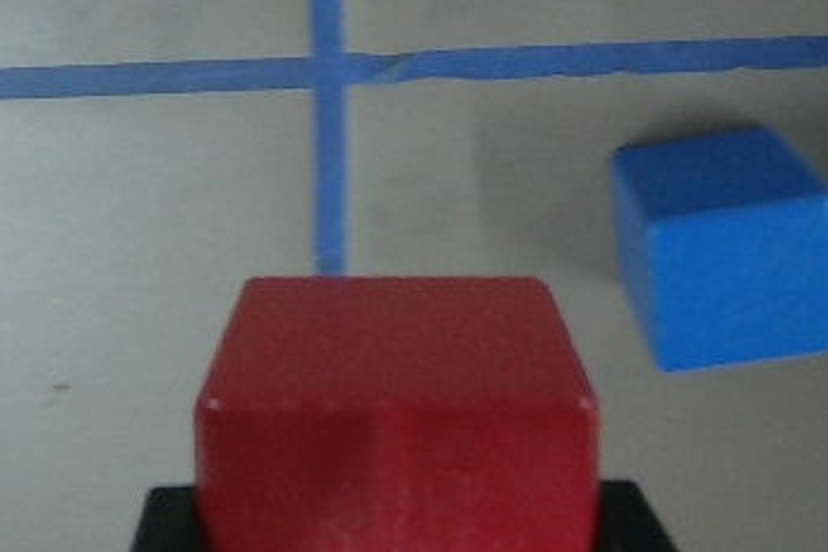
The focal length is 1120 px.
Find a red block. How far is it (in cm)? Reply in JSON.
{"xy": [394, 428], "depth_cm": 13.9}
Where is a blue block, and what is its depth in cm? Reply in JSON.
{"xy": [726, 219], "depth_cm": 28.5}
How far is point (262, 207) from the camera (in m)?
0.343
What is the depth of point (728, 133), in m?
0.329
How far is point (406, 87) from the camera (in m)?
0.327
